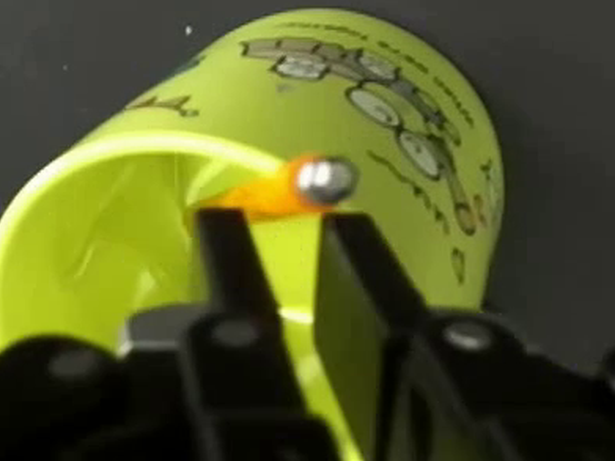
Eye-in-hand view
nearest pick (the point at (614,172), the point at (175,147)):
point at (175,147)
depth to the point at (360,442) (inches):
5.9
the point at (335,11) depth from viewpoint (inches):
10.7
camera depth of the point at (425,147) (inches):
9.0
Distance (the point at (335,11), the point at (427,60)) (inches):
1.0
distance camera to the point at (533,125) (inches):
10.8
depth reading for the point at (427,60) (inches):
10.4
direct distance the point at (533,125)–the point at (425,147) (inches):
2.2
